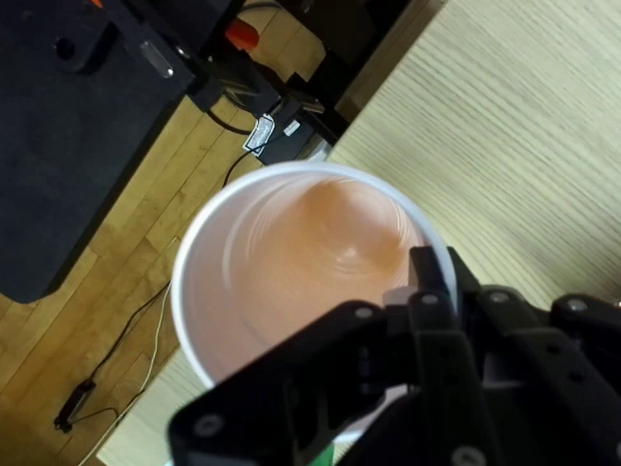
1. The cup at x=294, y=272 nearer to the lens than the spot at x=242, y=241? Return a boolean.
false
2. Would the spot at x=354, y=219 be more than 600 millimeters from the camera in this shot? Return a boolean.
false
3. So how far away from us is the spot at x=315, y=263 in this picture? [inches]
10.0 inches
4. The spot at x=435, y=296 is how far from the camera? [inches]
5.0 inches
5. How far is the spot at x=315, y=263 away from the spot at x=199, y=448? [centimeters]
17.3 centimeters
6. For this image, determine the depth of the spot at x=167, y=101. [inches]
10.8 inches
